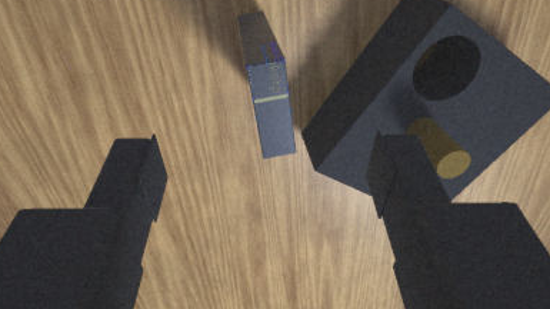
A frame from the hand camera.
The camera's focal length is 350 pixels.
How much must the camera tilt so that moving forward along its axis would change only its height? 37 deg.
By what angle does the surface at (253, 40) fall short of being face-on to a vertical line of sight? 90 deg.
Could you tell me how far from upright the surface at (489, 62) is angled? 90 deg.
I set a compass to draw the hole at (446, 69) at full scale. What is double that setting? 4.2 cm.
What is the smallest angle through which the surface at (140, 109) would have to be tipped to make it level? 0 deg.
